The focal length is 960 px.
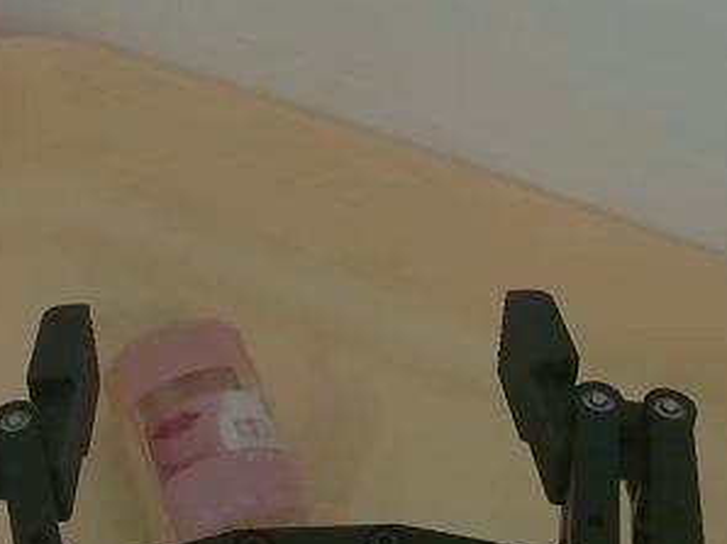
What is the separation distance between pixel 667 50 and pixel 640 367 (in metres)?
0.125

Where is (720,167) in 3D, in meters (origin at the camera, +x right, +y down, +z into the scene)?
(0.116, -0.035, 0.323)

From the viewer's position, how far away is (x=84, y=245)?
0.374m

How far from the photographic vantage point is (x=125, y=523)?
305 millimetres

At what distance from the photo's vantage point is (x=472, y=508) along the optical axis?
339 mm

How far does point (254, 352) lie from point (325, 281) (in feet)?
0.132

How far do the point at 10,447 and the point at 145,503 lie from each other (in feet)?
0.547

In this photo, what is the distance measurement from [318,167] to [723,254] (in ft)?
0.471

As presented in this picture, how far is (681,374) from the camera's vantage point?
1.200ft

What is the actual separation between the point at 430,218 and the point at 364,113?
45mm

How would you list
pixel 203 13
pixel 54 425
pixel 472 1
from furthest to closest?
pixel 203 13 → pixel 472 1 → pixel 54 425

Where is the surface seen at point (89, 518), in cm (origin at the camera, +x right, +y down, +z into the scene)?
(-8.6, 7.7, 30.4)

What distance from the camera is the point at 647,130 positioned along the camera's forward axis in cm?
32.1

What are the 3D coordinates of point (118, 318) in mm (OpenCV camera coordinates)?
(-93, 17, 359)

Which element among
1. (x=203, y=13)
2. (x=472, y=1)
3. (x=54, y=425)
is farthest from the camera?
(x=203, y=13)

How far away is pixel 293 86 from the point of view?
0.348 m

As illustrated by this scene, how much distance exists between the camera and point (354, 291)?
14.77 inches

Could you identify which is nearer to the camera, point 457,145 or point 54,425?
point 54,425

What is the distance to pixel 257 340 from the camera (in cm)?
36.3

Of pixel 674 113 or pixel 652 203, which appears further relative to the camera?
pixel 652 203

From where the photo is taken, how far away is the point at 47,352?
15.8 centimetres

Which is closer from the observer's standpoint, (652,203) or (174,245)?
(652,203)

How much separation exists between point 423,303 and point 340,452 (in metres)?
0.066
